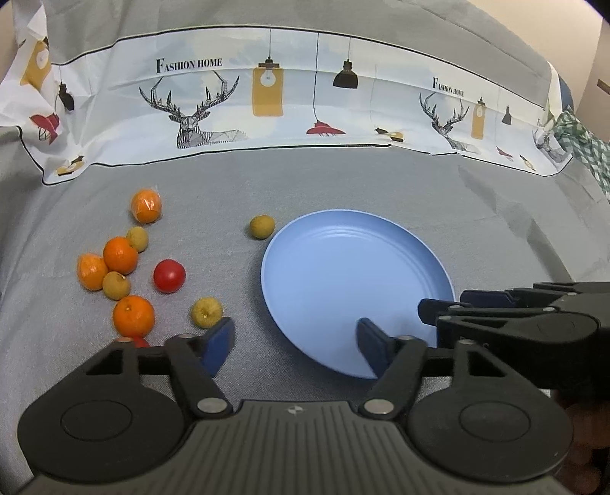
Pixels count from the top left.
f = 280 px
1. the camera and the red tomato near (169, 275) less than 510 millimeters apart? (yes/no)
Yes.
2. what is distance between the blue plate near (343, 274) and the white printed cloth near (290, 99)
Best guess: 411 millimeters.
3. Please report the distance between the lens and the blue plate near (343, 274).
Its depth is about 293 millimeters.
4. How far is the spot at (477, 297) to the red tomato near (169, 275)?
~264 millimeters
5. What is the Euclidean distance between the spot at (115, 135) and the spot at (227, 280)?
roughly 394 millimeters
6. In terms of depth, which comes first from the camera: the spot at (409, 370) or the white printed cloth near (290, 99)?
The spot at (409, 370) is the nearer one.
